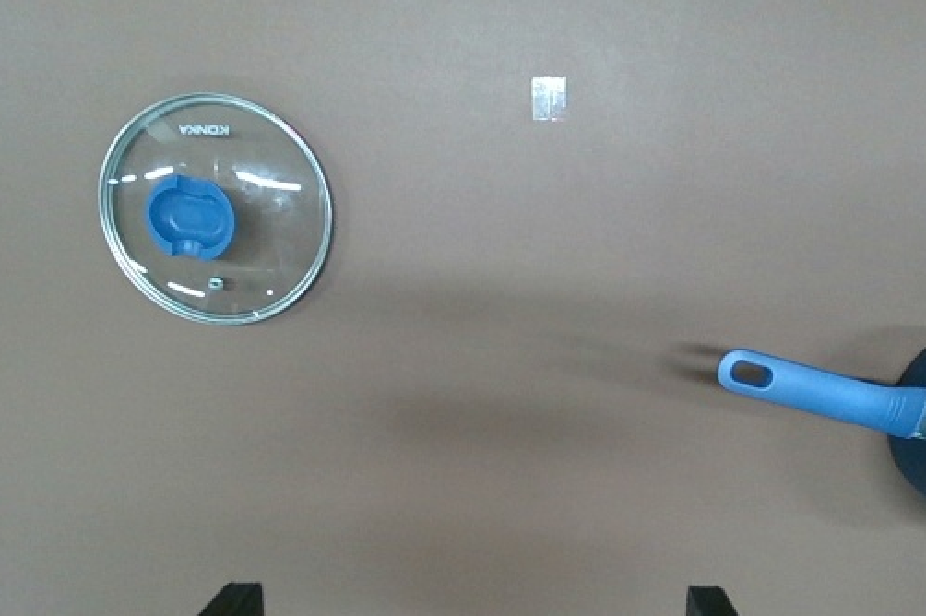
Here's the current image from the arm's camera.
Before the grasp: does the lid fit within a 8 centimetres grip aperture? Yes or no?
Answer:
no
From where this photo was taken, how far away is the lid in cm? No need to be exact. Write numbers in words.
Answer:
forty-nine centimetres
